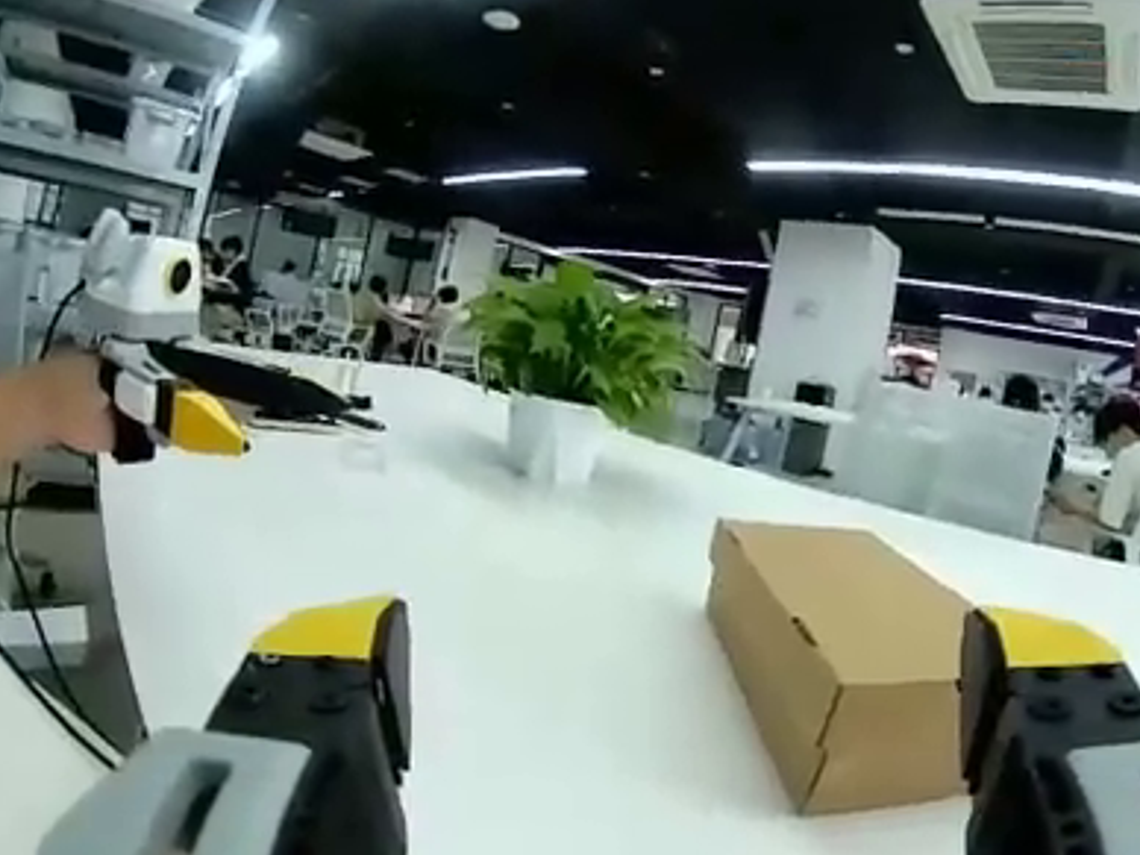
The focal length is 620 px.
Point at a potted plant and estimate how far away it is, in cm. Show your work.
Position in the image: (580, 354)
Endpoints: (510, 391), (683, 333)
Apparent span = √((683 - 510)² + (391 - 333)²) = 182 px
Real span ≈ 27.0 cm
Distance from the camera = focal length · real span / apparent span = 620 · 27.0 / 182 = 92.0 cm
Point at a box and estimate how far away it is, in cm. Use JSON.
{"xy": [841, 641], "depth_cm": 30.2}
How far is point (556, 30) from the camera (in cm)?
309.7
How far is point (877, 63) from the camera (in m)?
2.80
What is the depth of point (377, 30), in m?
3.23
